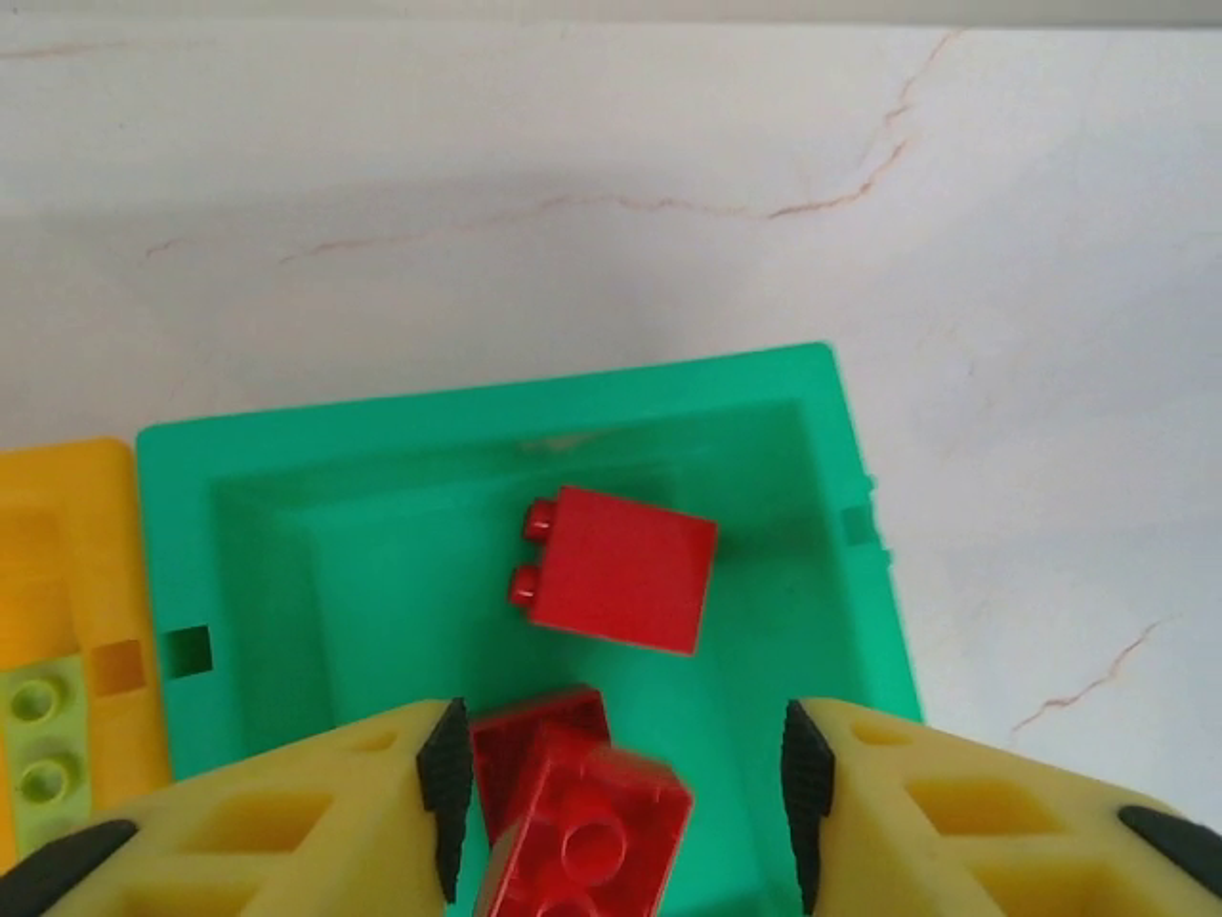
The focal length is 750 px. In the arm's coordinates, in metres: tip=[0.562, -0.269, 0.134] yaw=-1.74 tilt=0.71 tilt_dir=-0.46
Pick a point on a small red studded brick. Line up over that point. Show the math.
Small red studded brick: at (585, 841)
Where the gripper would land: (532, 683)
Offset right in the picture ≈ 0.007 m
Offset up in the picture ≈ -0.027 m
Picture right, in the arm's axes = (cos(yaw), sin(yaw)) = (cos(-1.74), sin(-1.74)) = (-0.168, -0.986)
Picture up, in the arm's axes = (-sin(yaw), cos(yaw)) = (0.986, -0.168)
Move = offset right × picture right + offset up × picture up = 0.007 × (-0.168, -0.986) + (-0.027) × (0.986, -0.168) = (-0.028, -0.002) m
Goal = tip + move = (0.562, -0.269) + (-0.028, -0.002) = (0.534, -0.271) m
Distance to move = √((-0.028)² + (-0.002)²) = 0.028 m
Lined up before the move (within 0.02 m)? 0.028 ≥ 0.02, so no
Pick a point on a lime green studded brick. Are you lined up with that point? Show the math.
Lime green studded brick: at (42, 738)
Where the gripper would land: (532, 683)
Offset right in the picture ≈ -0.101 m
Offset up in the picture ≈ -0.008 m
Picture right, in the arm's axes = (cos(yaw), sin(yaw)) = (cos(-1.74), sin(-1.74)) = (-0.168, -0.986)
Picture up, in the arm's axes = (-sin(yaw), cos(yaw)) = (0.986, -0.168)
Move = offset right × picture right + offset up × picture up = -0.101 × (-0.168, -0.986) + (-0.008) × (0.986, -0.168) = (0.009, 0.101) m
Goal = tip + move = (0.562, -0.269) + (0.009, 0.101) = (0.571, -0.168) m
Distance to move = √(0.009² + 0.101²) = 0.101 m
Lined up (within 0.02 m)? 0.101 ≥ 0.02, so no
